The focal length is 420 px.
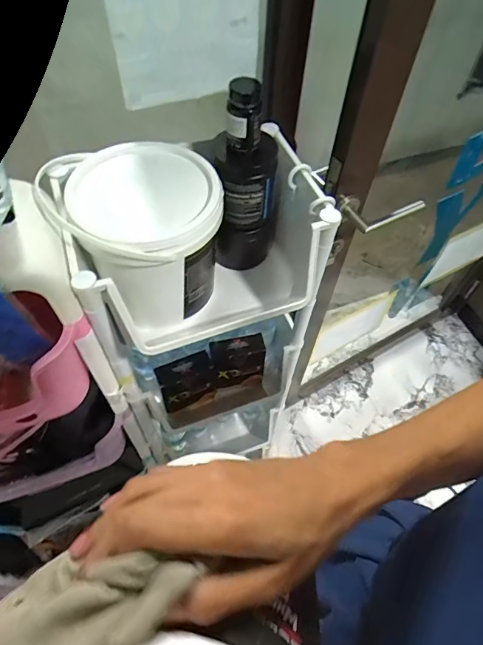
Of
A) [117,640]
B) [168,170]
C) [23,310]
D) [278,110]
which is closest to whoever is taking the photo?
[117,640]

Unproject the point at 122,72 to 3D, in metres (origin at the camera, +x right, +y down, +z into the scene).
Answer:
(-0.173, -0.365, 0.610)

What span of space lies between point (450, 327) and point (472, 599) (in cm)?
211.3

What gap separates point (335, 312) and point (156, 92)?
183.2 centimetres

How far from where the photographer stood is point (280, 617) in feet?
0.83

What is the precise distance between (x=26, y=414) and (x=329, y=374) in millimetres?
1496

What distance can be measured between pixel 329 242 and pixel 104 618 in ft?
1.59

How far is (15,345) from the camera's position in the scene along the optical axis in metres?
0.47

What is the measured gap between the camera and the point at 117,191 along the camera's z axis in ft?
1.93

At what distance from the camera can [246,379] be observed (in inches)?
36.54

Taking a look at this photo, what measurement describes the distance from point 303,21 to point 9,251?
55.7 cm

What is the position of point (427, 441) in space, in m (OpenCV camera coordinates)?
(0.139, 0.089, 0.313)

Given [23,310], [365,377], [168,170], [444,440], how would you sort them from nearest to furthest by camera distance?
[444,440]
[23,310]
[168,170]
[365,377]

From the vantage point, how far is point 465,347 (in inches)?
82.83

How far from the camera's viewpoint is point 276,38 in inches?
27.04

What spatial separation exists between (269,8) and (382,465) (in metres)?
0.70

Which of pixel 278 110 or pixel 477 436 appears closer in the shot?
pixel 477 436

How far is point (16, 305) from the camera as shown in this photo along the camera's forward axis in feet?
1.41

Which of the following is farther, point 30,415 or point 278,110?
point 278,110

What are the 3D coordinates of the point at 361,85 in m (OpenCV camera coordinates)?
(0.179, -0.352, 0.623)

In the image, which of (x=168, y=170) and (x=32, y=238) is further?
(x=168, y=170)

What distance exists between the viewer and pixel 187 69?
0.63 meters

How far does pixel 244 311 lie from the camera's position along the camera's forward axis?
2.237 feet
